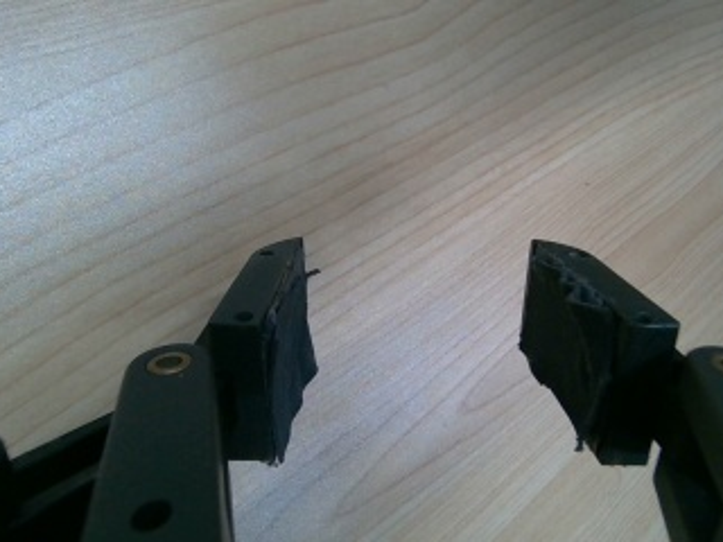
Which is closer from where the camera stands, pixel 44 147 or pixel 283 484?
pixel 44 147

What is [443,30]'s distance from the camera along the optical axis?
0.151 metres

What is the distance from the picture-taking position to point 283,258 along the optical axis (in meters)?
0.095

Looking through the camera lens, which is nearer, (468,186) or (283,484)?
(283,484)

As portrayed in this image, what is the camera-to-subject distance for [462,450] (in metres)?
0.155

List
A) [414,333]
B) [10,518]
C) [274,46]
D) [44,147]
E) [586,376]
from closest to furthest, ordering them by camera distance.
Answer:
[10,518] → [586,376] → [44,147] → [274,46] → [414,333]

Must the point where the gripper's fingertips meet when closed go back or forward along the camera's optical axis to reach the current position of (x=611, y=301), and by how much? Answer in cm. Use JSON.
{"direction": "back", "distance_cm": 3.5}

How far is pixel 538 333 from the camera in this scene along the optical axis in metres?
0.096

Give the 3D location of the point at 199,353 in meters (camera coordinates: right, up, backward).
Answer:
(-0.024, -0.012, -0.073)

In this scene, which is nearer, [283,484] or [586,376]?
[586,376]

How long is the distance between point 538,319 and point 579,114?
117 mm

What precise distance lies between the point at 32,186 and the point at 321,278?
0.225 feet

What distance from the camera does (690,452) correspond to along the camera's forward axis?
0.065m

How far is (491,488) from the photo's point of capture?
0.528ft

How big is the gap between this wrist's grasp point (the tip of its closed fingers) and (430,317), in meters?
0.041

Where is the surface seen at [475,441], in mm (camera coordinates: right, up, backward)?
(37, -55, -158)

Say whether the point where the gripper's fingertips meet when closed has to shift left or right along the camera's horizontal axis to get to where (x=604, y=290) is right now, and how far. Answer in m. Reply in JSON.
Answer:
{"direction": "right", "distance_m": 0.028}

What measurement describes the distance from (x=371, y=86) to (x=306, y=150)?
0.093 feet

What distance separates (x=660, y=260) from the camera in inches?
8.00

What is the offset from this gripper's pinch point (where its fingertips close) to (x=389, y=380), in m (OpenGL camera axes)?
(-0.003, -0.030, -0.032)

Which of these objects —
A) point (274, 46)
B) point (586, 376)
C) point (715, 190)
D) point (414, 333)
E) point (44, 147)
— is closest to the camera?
point (586, 376)

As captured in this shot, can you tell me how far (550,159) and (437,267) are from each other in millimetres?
62

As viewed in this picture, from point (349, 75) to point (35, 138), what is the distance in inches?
3.06

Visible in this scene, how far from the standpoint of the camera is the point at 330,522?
135mm

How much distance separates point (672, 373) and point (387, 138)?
0.096 meters

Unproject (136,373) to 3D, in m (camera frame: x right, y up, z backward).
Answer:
(-0.031, -0.014, -0.069)

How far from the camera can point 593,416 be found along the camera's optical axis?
3.05 inches
